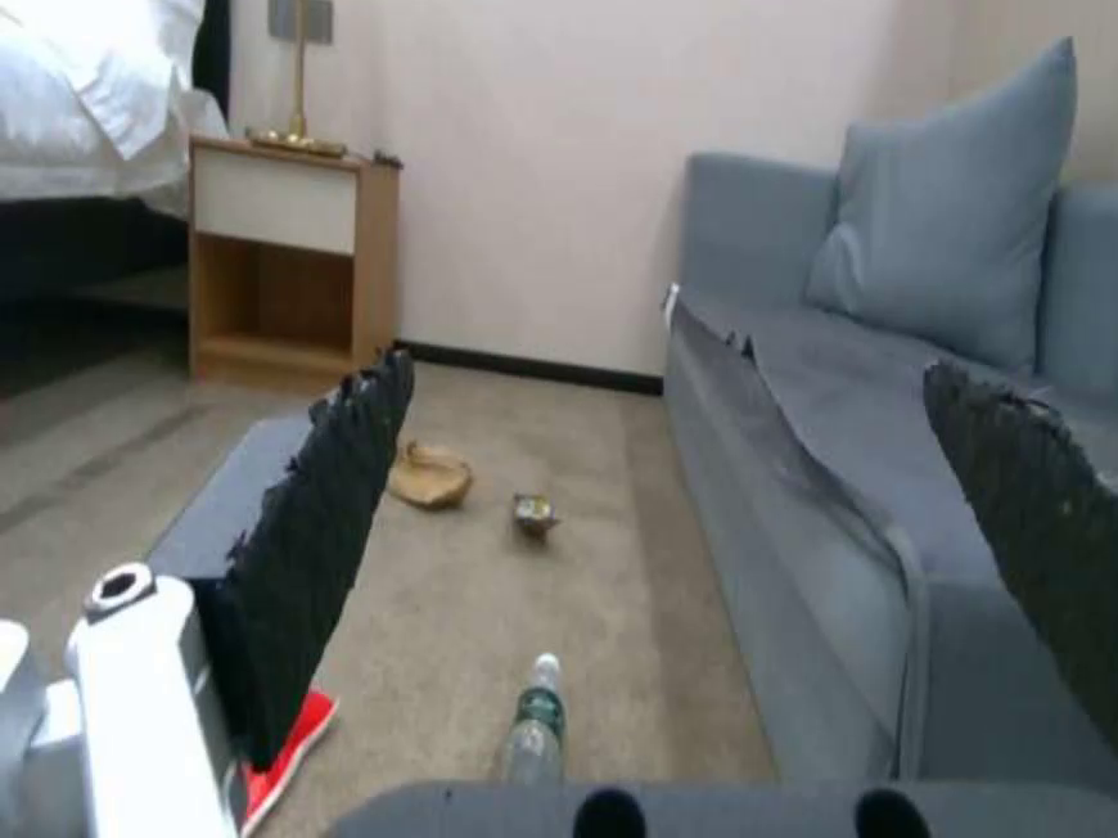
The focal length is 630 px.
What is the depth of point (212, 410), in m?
1.392
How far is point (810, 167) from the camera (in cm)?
178.5
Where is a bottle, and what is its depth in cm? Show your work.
Position in the image: (535, 724)
Endpoints: (514, 716), (566, 720)
Size in pixels = √((566 − 514)² + (720 − 716)²) = 52 px
Actual size ≈ 5.8 cm
Distance from the camera = focal length × actual size ÷ size in pixels = 630 × 5.8 ÷ 52 = 70.3 cm
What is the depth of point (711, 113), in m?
1.883
